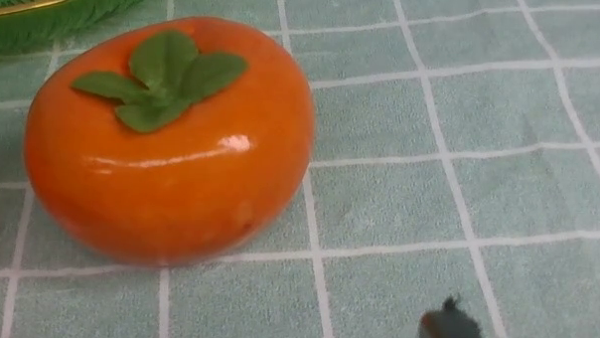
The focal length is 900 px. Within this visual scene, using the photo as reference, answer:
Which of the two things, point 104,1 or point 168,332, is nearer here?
point 168,332

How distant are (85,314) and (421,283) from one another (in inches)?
3.93

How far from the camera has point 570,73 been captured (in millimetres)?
341

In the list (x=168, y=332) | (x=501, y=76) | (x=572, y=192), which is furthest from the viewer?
(x=501, y=76)

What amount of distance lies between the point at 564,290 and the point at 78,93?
5.94 inches

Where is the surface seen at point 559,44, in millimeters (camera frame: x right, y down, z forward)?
(97, -47, 355)

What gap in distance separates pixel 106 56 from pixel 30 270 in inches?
2.83

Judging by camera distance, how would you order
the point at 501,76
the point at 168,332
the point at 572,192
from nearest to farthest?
the point at 168,332, the point at 572,192, the point at 501,76

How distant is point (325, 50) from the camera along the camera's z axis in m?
0.356

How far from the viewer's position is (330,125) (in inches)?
12.72

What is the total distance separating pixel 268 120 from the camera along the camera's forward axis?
0.255 metres

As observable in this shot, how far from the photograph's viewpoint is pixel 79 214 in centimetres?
24.5

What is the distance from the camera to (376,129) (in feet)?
1.053

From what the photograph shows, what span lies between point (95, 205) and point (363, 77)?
0.136 meters

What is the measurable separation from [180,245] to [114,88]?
49 mm

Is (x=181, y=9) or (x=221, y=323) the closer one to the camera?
(x=221, y=323)

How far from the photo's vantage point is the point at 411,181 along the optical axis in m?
0.302

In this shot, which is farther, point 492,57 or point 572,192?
point 492,57

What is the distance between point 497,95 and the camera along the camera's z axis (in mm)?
334

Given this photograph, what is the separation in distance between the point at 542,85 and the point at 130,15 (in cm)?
16.7

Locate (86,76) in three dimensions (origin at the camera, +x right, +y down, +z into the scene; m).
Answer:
(-0.063, -0.027, 0.260)

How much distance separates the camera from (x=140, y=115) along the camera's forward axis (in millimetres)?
248

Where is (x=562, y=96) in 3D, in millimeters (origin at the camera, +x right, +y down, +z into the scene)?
(92, -26, 332)
